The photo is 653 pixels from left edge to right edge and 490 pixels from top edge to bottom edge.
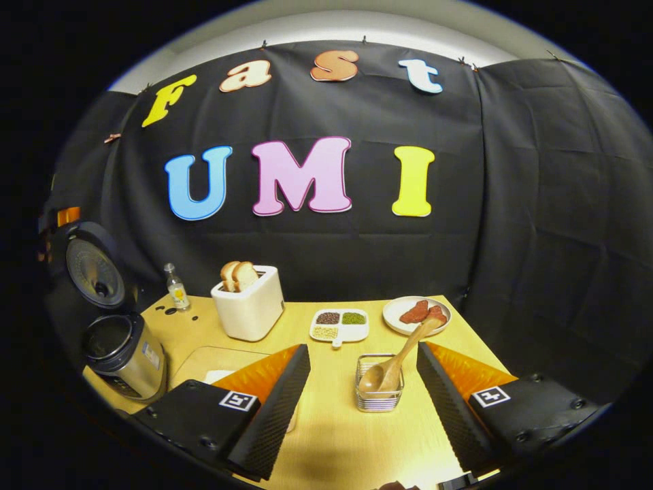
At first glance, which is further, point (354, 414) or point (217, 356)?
point (217, 356)

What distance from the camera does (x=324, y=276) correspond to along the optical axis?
0.835 metres

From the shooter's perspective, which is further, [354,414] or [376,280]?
[376,280]

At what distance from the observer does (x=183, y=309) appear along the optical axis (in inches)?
25.63

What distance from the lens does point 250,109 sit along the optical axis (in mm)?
678

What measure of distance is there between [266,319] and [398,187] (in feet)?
2.278

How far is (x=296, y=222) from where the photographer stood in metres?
0.789

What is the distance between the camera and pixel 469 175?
77.2 cm

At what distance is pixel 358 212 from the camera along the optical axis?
0.790m

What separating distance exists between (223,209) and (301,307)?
0.506 metres

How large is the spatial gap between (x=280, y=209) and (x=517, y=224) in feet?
3.173

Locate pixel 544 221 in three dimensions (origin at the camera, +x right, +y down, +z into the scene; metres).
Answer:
(0.835, -0.117, 0.514)

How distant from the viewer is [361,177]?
0.764 meters

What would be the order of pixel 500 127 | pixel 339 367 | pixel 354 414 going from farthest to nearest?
1. pixel 500 127
2. pixel 339 367
3. pixel 354 414

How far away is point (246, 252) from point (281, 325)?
35.5cm

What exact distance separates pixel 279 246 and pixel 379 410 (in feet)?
2.229

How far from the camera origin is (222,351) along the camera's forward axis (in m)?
0.470

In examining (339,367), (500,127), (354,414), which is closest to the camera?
(354,414)

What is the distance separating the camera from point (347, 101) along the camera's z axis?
0.691m

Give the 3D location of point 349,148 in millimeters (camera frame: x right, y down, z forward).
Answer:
(75, -412, 737)

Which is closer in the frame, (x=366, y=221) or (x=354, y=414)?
(x=354, y=414)

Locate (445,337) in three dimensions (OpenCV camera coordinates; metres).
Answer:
(0.303, 0.279, 0.457)

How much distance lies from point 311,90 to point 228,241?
76.5 cm
